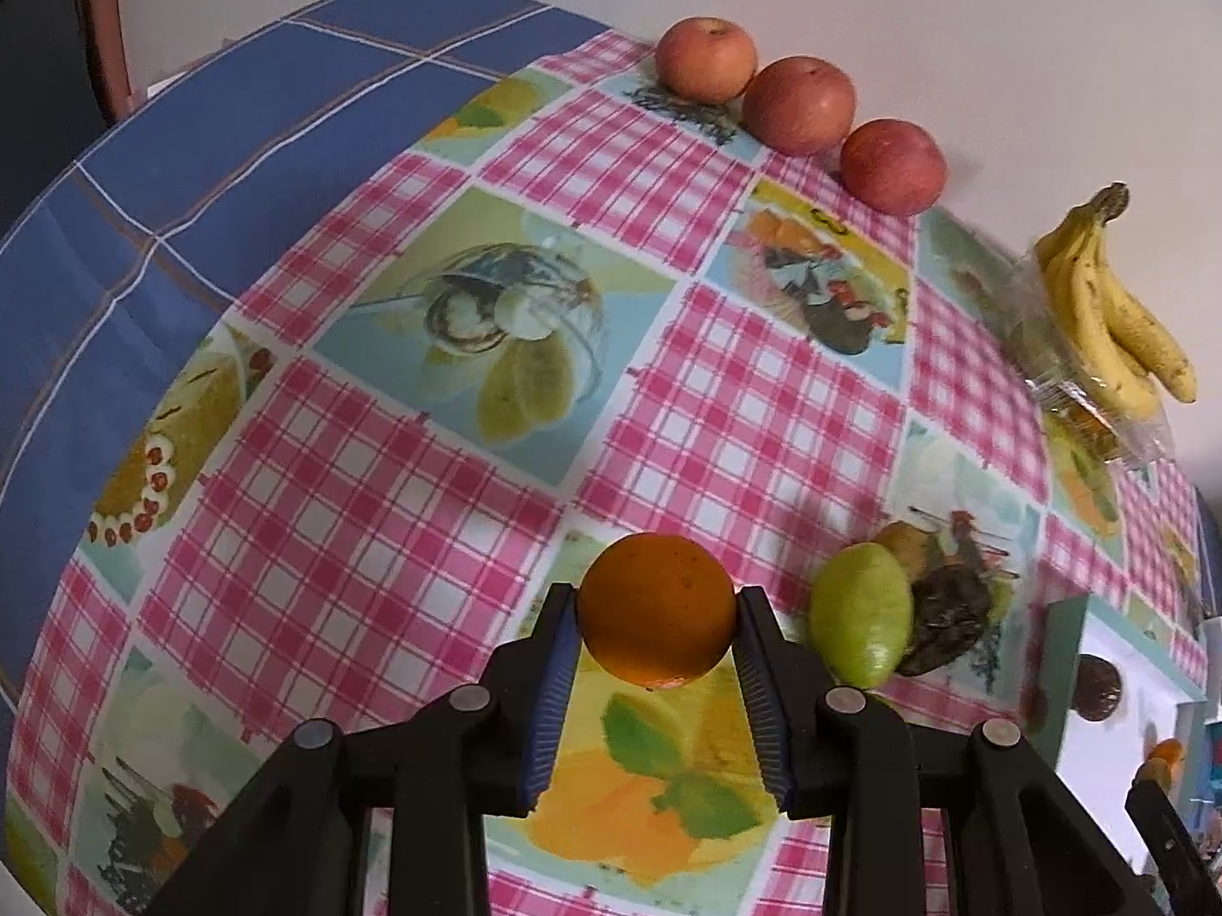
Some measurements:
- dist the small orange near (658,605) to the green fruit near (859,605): 9.1cm.
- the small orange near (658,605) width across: 3.2cm.
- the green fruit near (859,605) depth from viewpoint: 15.8cm.
